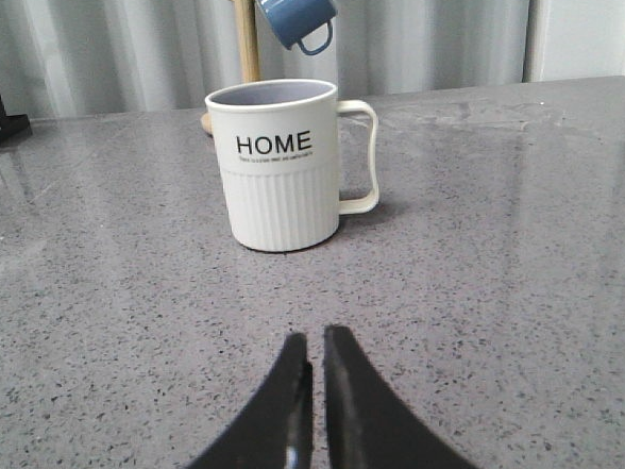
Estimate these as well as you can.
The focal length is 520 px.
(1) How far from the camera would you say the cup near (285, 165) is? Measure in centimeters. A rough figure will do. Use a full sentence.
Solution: From the lens, the cup near (285, 165) is about 30 cm away.
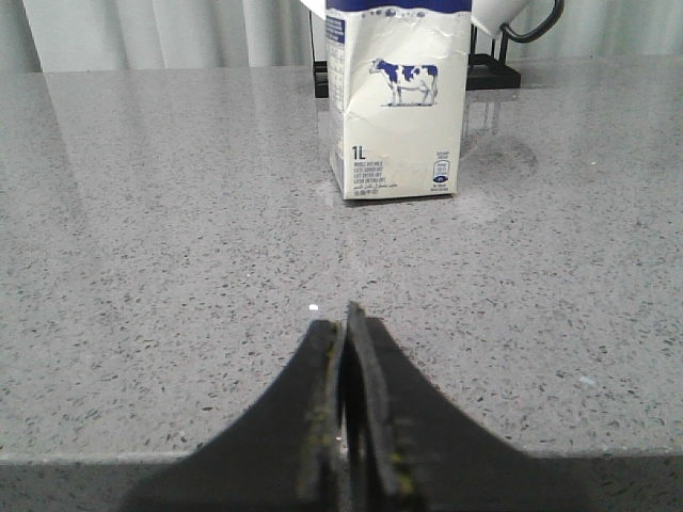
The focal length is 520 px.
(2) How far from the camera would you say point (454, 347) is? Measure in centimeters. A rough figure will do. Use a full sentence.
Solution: From the lens, point (454, 347) is about 21 cm away.
